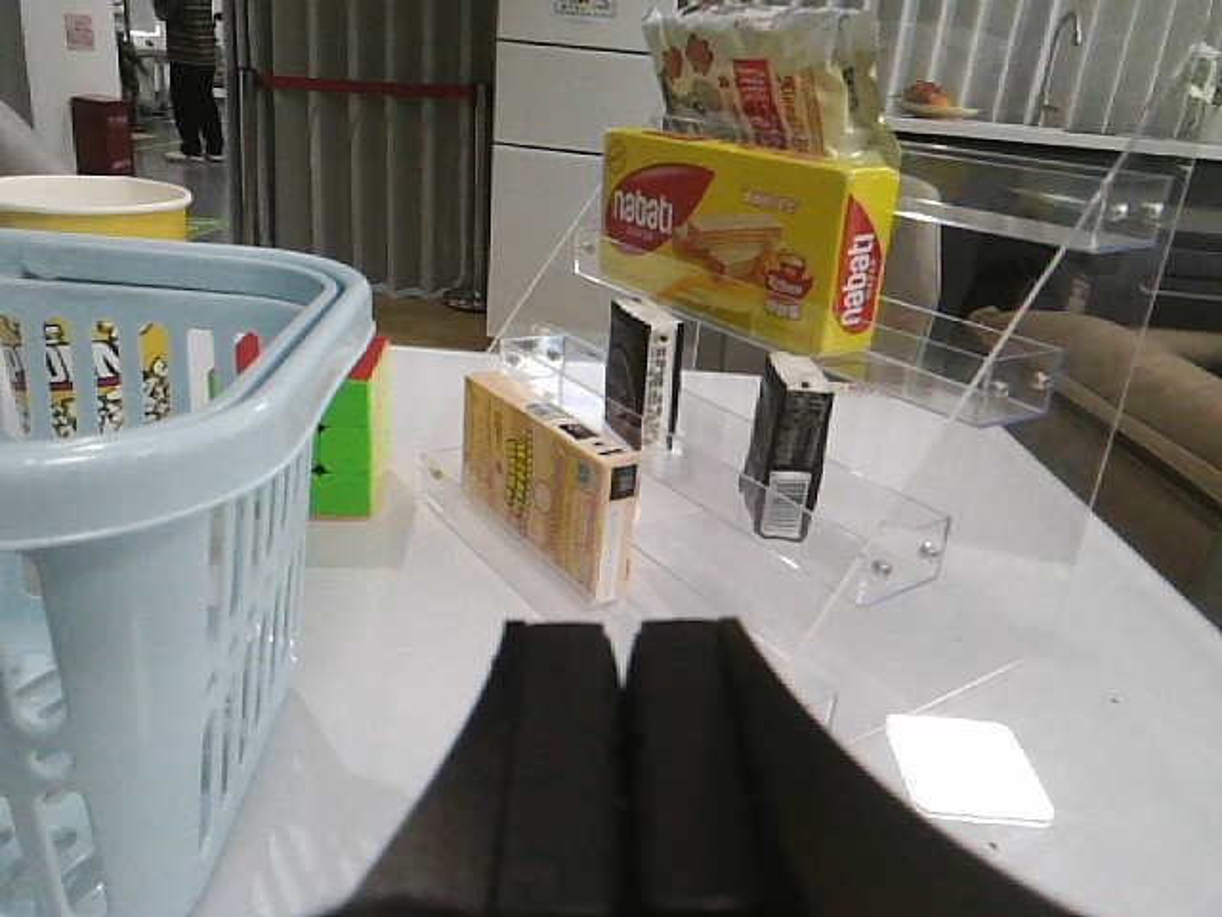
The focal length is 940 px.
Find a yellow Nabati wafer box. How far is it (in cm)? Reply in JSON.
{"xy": [749, 237], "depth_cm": 48.7}
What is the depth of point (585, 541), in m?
0.491
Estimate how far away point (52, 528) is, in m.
0.197
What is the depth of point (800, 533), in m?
0.424
